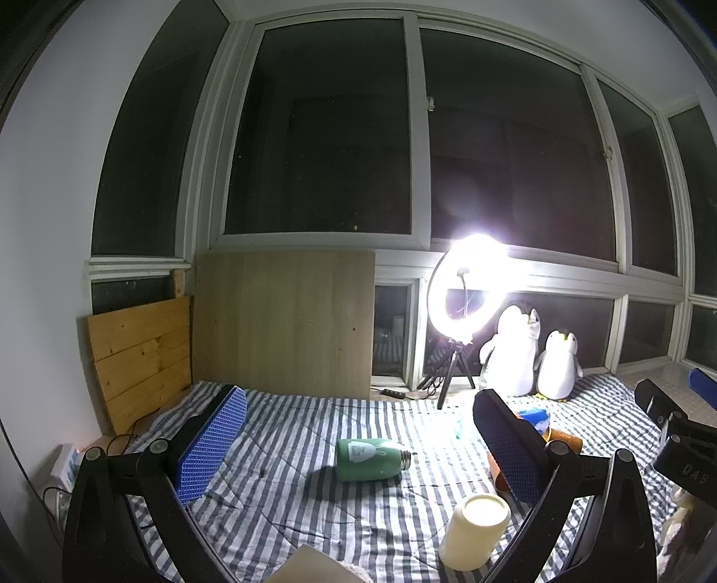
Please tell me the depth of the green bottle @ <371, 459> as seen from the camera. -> It's roughly 39 centimetres from the lens.
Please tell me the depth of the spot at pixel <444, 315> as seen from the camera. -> It's roughly 65 centimetres from the lens.
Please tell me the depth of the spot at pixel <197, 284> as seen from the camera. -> It's roughly 76 centimetres from the lens.
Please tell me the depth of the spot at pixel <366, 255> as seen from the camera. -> It's roughly 74 centimetres from the lens.
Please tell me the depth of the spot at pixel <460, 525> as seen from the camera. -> It's roughly 22 centimetres from the lens.
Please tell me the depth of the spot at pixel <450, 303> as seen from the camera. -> It's roughly 75 centimetres from the lens.
